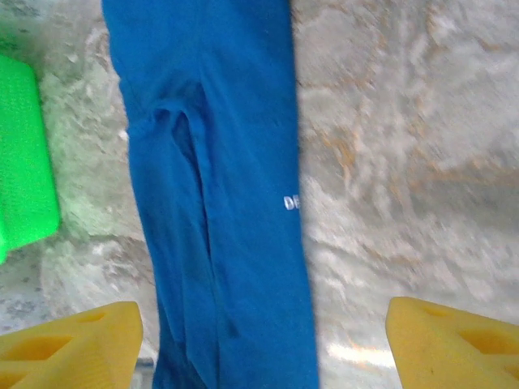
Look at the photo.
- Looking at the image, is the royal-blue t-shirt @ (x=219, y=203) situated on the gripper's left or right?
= left
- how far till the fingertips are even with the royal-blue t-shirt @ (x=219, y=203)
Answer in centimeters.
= 20.0
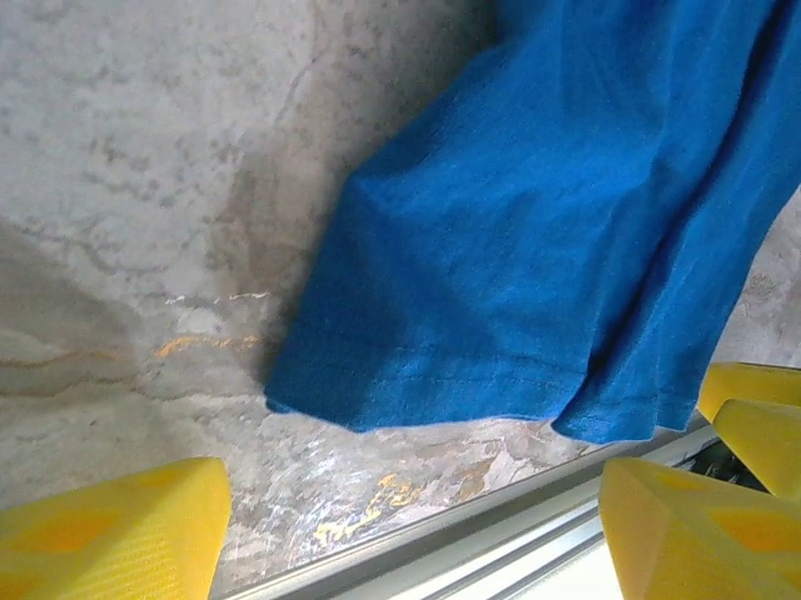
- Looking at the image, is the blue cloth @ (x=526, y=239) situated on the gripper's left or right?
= right
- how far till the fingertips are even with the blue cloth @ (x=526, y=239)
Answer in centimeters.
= 4.9
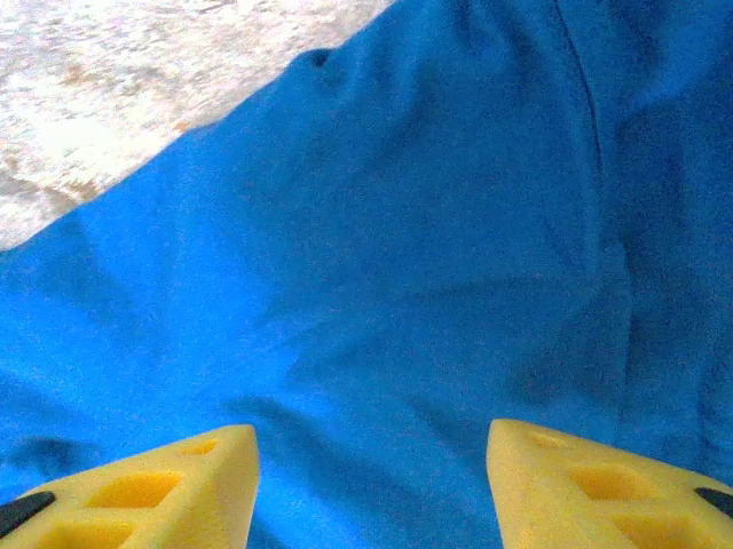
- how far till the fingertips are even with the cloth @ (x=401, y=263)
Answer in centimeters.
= 3.0
